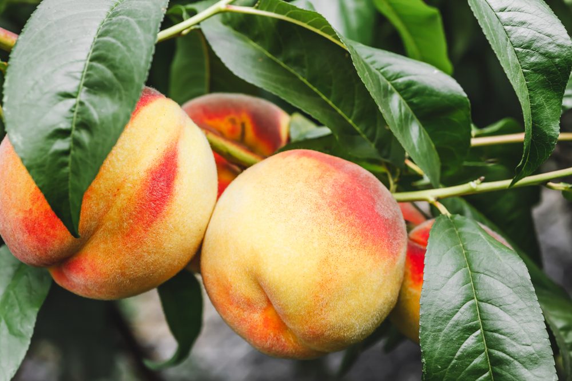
Tell me how wide the peach near (304, 254) is. (Unit: centimetres) Answer: approximately 7.1 cm
the green leaf near (417, 106), width
(Unit: centimetres) Answer: approximately 3.0 cm
Guess how far the peach near (304, 254) is from the lens. (Unit: centimetres) Answer: approximately 27.3 cm
